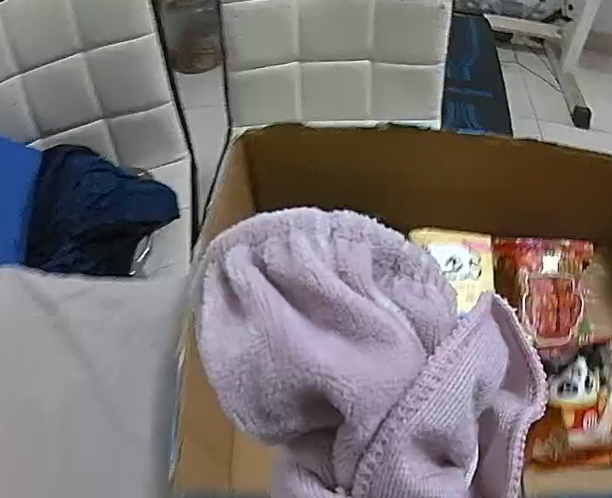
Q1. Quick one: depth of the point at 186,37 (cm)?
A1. 180.0

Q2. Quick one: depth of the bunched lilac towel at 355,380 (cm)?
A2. 9.1

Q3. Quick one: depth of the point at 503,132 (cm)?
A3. 132.7

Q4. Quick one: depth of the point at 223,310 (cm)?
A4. 10.1

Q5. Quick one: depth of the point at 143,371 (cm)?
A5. 37.6

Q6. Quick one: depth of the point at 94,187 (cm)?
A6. 82.1

